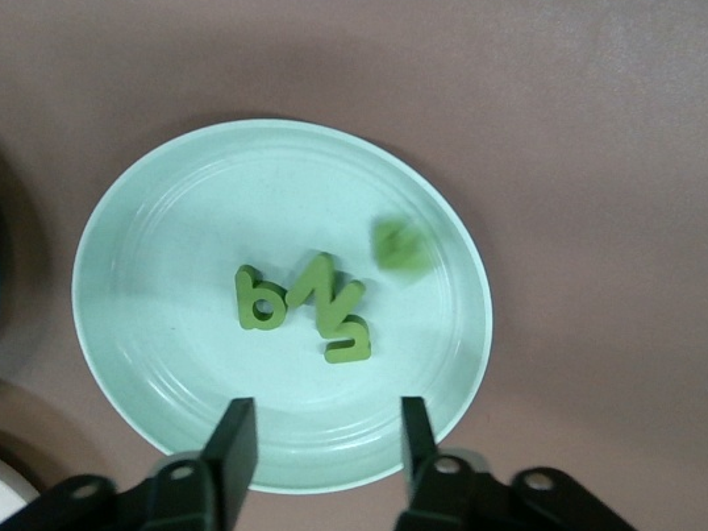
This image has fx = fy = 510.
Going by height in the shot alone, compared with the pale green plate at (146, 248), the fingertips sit lower.
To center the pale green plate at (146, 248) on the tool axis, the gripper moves 91 mm to the left and 44 mm up.
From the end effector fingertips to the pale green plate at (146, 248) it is 133 mm.
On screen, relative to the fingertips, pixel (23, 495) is lower.
